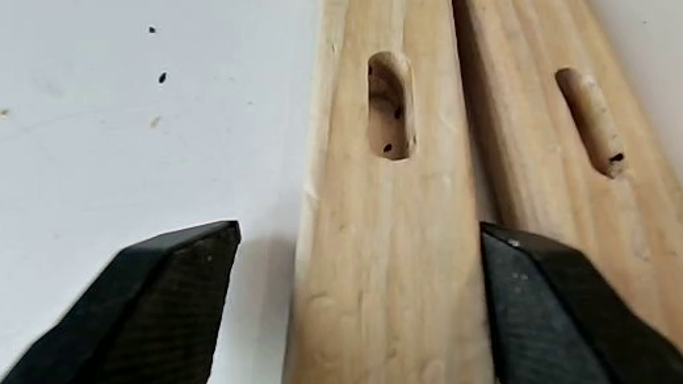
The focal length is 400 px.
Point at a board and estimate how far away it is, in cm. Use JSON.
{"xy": [582, 176], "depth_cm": 9.2}
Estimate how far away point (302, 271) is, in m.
0.081
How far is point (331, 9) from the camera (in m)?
0.108
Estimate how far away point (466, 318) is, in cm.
7.7
